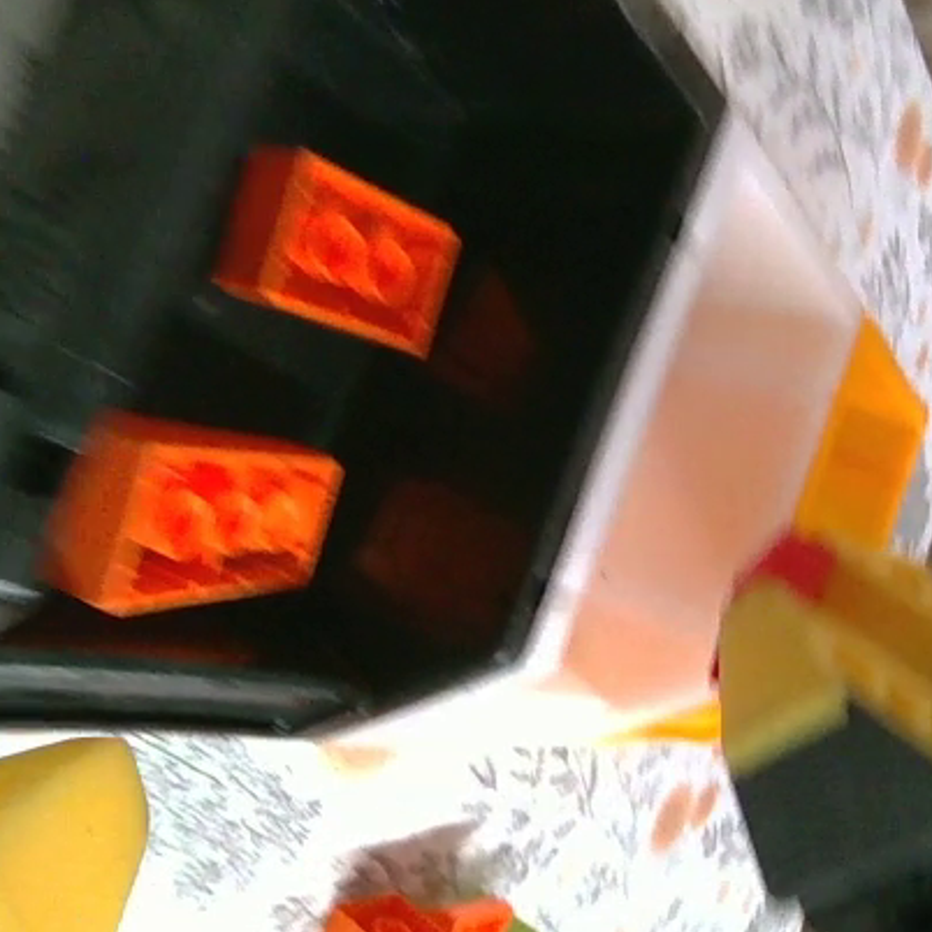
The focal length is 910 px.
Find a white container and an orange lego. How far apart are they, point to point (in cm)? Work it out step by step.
White container: at (710, 439), depth ≈ 31.9 cm
Orange lego: at (328, 249), depth ≈ 20.1 cm
Offset in the image plane ≈ 11.1 cm
Depth offset = 31.9 − 20.1 = 11.8 cm
Distance = √(offset in the image plane² + depth offset²) = √(11.1² + 11.8²) = 16.2 cm
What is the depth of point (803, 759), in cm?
19.0
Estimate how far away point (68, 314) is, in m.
0.109
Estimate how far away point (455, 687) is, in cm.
20.4
